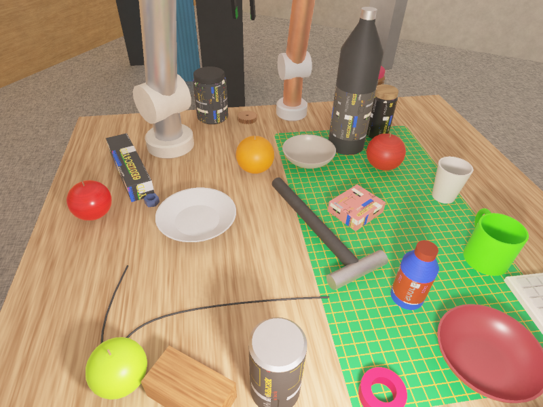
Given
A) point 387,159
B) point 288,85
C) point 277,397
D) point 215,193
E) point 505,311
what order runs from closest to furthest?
point 277,397
point 505,311
point 215,193
point 387,159
point 288,85

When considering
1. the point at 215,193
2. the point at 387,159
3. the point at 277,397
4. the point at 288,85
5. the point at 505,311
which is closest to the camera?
the point at 277,397

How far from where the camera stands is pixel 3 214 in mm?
1748

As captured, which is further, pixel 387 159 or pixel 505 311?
pixel 387 159

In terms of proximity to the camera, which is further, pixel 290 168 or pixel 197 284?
pixel 290 168

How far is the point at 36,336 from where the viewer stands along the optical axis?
22.14 inches

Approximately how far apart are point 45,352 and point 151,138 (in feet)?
1.668

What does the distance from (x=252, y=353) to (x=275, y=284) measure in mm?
219

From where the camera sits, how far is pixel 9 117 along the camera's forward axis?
2.391 m

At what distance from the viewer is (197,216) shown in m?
0.750

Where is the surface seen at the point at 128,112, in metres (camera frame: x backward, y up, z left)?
(-2.458, 0.574, 0.906)

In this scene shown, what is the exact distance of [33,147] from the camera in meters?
2.148

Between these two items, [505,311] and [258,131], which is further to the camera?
[258,131]

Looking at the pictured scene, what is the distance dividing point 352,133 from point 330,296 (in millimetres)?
415

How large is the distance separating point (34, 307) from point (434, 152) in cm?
88.2

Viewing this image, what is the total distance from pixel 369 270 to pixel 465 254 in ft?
0.611

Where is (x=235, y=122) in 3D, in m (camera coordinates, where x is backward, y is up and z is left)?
(-1.030, 0.215, 0.095)

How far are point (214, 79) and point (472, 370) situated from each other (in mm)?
785

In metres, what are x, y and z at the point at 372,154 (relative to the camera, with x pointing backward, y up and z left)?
(-0.846, 0.106, -0.221)

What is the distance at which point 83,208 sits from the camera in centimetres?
69.7

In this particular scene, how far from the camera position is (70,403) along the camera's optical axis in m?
0.494

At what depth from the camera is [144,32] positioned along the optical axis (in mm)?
717

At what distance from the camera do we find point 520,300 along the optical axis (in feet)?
2.028
